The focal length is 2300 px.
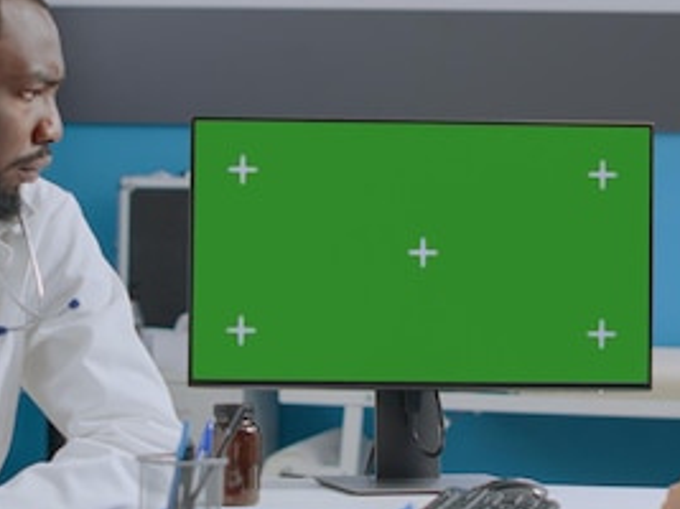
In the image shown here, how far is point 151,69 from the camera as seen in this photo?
481 cm

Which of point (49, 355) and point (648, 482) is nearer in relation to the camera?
point (49, 355)

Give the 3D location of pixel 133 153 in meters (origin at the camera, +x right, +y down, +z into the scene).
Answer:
(-0.43, -0.21, 4.82)

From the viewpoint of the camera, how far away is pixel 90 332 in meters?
2.55

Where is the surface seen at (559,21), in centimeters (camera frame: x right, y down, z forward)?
(44, -47, 467)

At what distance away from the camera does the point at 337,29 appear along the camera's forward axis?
15.6 feet

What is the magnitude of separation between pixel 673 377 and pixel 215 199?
4.93 feet

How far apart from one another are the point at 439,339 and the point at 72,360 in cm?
46

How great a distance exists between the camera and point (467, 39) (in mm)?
4718

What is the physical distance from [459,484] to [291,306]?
29 centimetres

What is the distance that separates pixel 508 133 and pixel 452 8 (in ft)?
6.62

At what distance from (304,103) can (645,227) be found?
6.89 feet

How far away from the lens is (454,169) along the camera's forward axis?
8.99 ft

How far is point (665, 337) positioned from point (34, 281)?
2.35m

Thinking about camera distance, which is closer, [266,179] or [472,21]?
[266,179]

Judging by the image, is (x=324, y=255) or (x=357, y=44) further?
(x=357, y=44)

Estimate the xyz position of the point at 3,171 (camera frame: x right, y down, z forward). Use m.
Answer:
(-0.36, -0.09, 2.46)

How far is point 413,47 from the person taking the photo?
15.6 feet

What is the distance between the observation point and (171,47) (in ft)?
15.8

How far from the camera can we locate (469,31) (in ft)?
15.5

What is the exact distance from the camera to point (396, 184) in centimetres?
274
